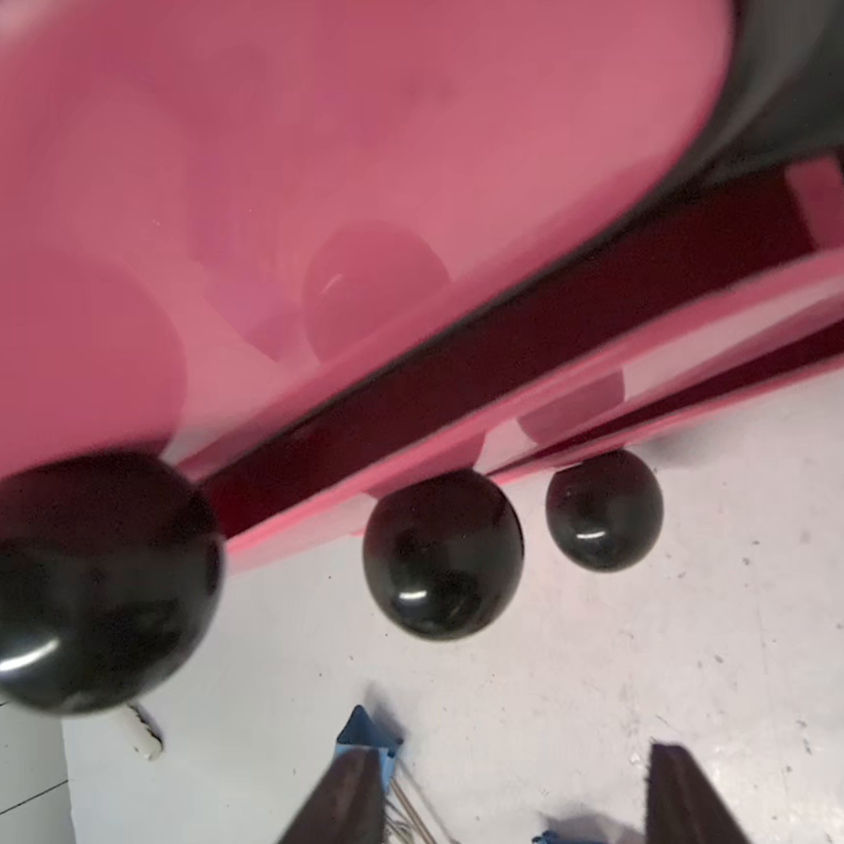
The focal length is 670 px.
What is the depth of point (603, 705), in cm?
21.6
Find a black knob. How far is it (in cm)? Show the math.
Position in the image: (441, 532)
Edges: (367, 583), (522, 533)
Span in the image = sqrt((522 - 367)^2 + (583 - 533)^2) = 163 px
Real span ≈ 3.2 cm
Depth = focal length * real span / span in the image = 670 * 3.2 / 163 = 13.2 cm
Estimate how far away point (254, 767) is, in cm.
35.6
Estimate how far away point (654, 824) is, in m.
0.09
